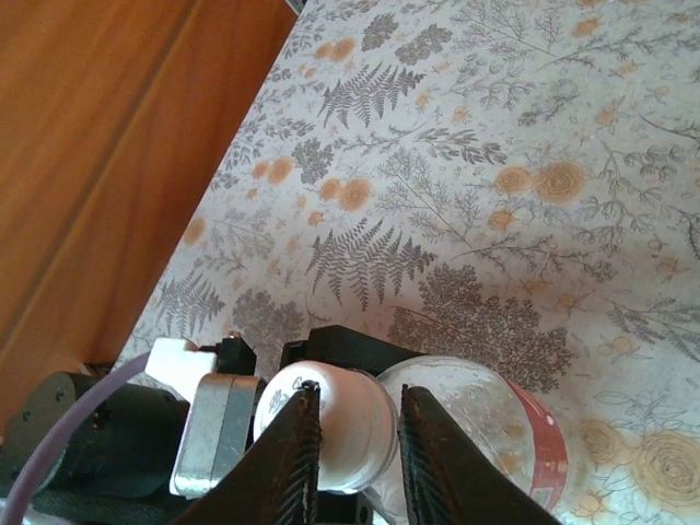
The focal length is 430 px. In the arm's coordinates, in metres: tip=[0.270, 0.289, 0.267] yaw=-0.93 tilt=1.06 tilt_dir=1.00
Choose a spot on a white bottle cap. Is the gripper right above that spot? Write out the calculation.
White bottle cap: pixel (358, 412)
Where the gripper would land: (386, 415)
Gap right in the picture ~ -0.006 m
Gap up in the picture ~ 0.001 m
Picture right, in the arm's axes = (cos(yaw), sin(yaw)) = (cos(-0.93), sin(-0.93)) = (0.598, -0.802)
Picture up, in the arm's axes = (-sin(yaw), cos(yaw)) = (0.802, 0.598)
Move = gap right * picture right + gap up * picture up = -0.006 * (0.598, -0.802) + 0.001 * (0.802, 0.598) = (-0.003, 0.005) m
Goal = tip + move = (0.270, 0.289) + (-0.003, 0.005) = (0.267, 0.294) m
Length of the move = sqrt((-0.003)**2 + 0.005**2) = 0.006 m
Lined up (within 0.02 m)? 0.006 < 0.02, so yes
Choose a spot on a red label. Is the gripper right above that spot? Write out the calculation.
Red label: pixel (550, 448)
Where the gripper would land: (386, 415)
Gap right in the picture ~ 0.016 m
Gap up in the picture ~ -0.002 m
Picture right, in the arm's axes = (cos(yaw), sin(yaw)) = (cos(-0.93), sin(-0.93)) = (0.598, -0.802)
Picture up, in the arm's axes = (-sin(yaw), cos(yaw)) = (0.802, 0.598)
Move = gap right * picture right + gap up * picture up = 0.016 * (0.598, -0.802) + (-0.002) * (0.802, 0.598) = (0.008, -0.014) m
Goal = tip + move = (0.270, 0.289) + (0.008, -0.014) = (0.278, 0.275) m
Length of the move = sqrt(0.008**2 + (-0.014)**2) = 0.016 m
Lined up (within 0.02 m)? 0.016 < 0.02, so yes
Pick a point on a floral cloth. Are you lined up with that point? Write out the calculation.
Floral cloth: pixel (455, 177)
Where the gripper would land: (386, 415)
Gap right in the picture ~ -0.041 m, after correcting for the viewing angle (in raw pixels, the point is right of the landing spot)
Gap up in the picture ~ 0.254 m
Picture right, in the arm's axes = (cos(yaw), sin(yaw)) = (cos(-0.93), sin(-0.93)) = (0.598, -0.802)
Picture up, in the arm's axes = (-sin(yaw), cos(yaw)) = (0.802, 0.598)
Move = gap right * picture right + gap up * picture up = -0.041 * (0.598, -0.802) + 0.254 * (0.802, 0.598) = (0.179, 0.185) m
Goal = tip + move = (0.270, 0.289) + (0.179, 0.185) = (0.449, 0.474) m
Length of the move = sqrt(0.179**2 + 0.185**2) = 0.257 m
Lined up (within 0.02 m)? 0.257 >= 0.02, so no
